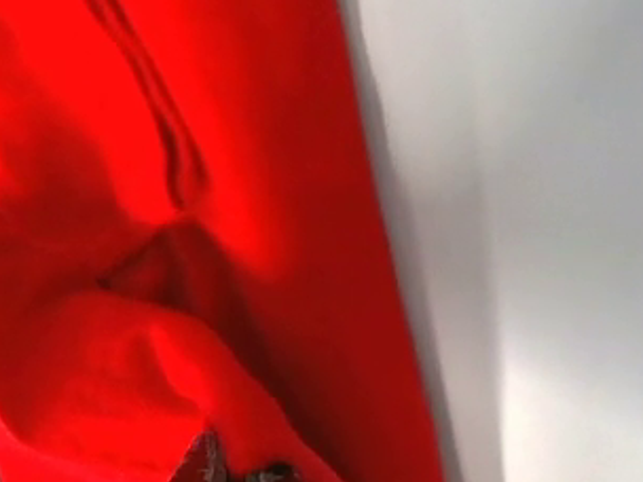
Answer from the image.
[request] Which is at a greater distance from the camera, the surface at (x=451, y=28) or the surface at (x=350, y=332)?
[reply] The surface at (x=350, y=332), I'd say.
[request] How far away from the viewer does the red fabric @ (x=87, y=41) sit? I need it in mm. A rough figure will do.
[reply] Somewhere near 165 mm.
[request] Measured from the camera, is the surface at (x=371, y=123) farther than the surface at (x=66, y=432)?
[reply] no
